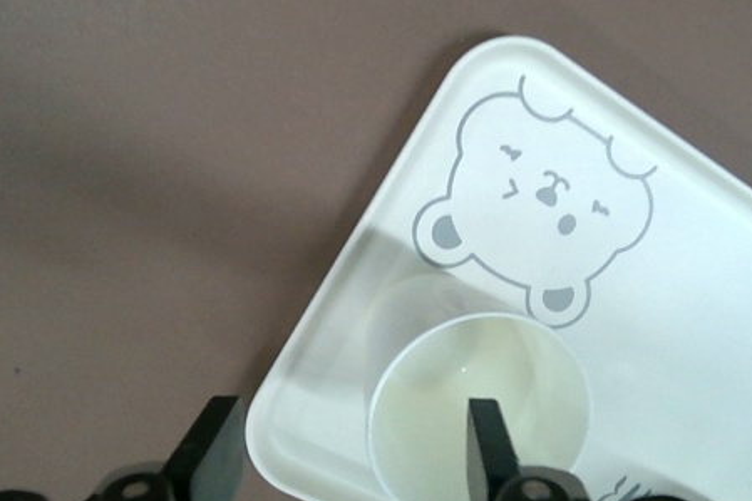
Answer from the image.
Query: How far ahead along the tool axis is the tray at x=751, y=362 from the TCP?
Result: 0.152 meters
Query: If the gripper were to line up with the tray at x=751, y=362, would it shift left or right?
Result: right
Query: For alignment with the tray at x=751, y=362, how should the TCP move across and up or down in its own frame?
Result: 0.186 meters to the right, then 0.028 meters down
